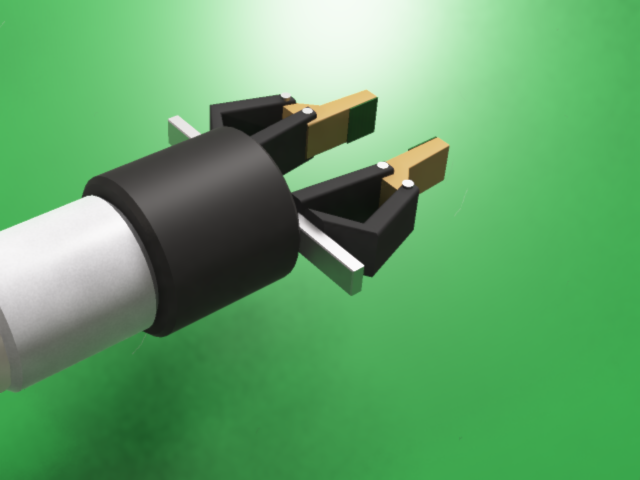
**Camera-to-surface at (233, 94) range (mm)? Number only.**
590

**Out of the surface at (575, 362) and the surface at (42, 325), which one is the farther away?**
surface at (575, 362)

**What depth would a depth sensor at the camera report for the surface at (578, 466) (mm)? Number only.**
538

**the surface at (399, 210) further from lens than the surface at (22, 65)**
No

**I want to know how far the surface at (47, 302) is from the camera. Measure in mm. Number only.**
374

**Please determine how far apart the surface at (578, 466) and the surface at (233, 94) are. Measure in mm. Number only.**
258

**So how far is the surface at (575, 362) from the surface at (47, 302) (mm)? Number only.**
292

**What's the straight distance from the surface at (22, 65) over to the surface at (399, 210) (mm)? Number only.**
243

